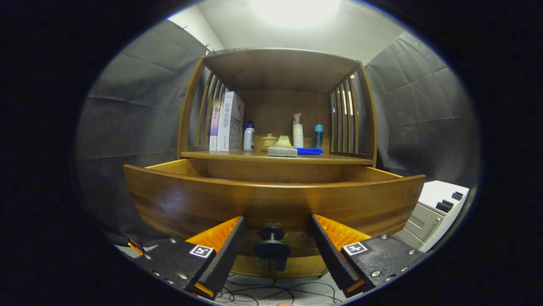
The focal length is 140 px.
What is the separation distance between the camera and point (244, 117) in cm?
67.2

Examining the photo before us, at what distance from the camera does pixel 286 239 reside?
147 millimetres

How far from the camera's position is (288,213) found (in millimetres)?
144

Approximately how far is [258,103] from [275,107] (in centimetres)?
9.0

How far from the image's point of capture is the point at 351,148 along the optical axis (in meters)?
0.46

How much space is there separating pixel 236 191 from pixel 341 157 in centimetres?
38.4

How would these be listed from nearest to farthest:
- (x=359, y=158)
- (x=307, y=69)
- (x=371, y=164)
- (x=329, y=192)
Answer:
(x=329, y=192), (x=371, y=164), (x=359, y=158), (x=307, y=69)

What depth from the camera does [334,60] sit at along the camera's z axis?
1.095 ft

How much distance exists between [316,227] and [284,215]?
1.62 inches

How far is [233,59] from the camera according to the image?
359 millimetres

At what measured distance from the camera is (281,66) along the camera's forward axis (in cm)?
42.3

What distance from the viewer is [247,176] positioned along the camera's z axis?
16.92 inches

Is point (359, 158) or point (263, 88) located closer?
point (359, 158)

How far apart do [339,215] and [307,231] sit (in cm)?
4.5

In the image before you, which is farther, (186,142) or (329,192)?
(186,142)

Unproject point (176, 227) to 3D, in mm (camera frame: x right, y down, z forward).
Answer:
(-152, 121, 145)

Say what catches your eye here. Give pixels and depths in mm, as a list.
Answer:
- small lidded pot (268, 141): 552 mm
- white bottle (249, 137): 537 mm
- sponge (283, 151): 335 mm
- blue-capped bottle (318, 136): 579 mm
- blue cloth (309, 151): 516 mm
- pump bottle (298, 131): 591 mm

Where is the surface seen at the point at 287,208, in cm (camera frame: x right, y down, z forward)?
(1.3, 6.3, 14.4)
